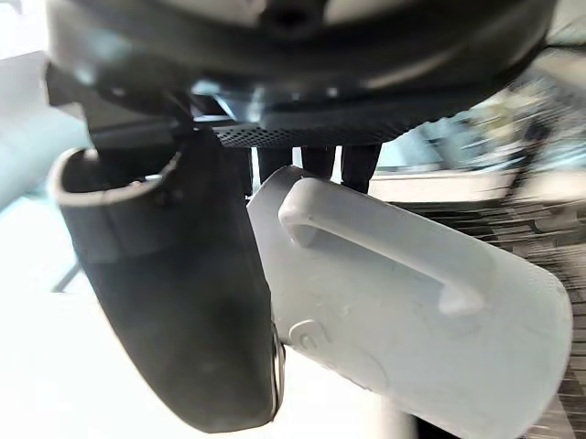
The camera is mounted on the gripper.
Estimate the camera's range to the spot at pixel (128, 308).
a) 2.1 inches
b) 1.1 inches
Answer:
a
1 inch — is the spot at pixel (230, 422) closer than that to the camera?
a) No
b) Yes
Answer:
a
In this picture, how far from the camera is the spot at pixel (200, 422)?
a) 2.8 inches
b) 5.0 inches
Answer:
a
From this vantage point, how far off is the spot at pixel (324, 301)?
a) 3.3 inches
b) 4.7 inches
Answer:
a
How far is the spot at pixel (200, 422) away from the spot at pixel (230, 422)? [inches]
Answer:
0.3 inches
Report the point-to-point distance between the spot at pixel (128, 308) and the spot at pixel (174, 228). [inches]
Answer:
0.8 inches
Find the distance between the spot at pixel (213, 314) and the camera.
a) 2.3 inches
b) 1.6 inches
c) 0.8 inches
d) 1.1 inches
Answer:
a
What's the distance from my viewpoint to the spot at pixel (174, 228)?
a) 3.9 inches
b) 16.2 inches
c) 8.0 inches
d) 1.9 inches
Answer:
d
